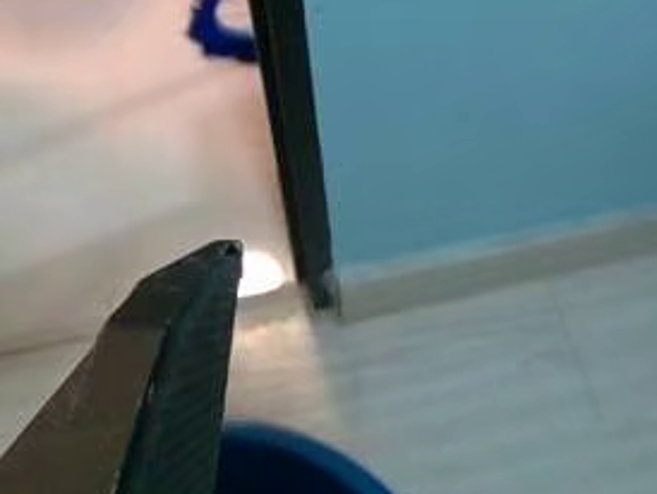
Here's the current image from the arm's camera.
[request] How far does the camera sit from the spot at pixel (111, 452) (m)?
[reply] Estimated at 0.076 m.
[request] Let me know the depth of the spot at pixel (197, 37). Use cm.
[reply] Looks like 113.2 cm.
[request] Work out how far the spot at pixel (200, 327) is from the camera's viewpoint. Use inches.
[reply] It's about 3.7 in away.
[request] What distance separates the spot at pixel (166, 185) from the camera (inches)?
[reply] It's about 40.2 in away.
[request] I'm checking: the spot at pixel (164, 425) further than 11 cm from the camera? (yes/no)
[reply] No.
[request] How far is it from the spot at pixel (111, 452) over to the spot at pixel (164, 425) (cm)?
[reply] Roughly 0.6 cm in a straight line.
